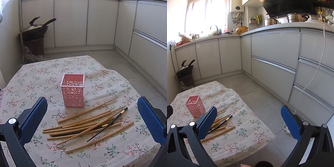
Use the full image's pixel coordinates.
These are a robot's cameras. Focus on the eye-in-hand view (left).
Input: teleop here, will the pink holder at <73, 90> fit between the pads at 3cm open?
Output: no
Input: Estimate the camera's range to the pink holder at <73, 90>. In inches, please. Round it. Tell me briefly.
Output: Relative to the camera, the pink holder at <73, 90> sits at a depth of 13in.
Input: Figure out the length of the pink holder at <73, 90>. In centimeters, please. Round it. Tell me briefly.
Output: The real-world length of the pink holder at <73, 90> comes to approximately 12cm.
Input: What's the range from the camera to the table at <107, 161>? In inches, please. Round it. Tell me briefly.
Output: The distance from the camera to the table at <107, 161> is 8in.
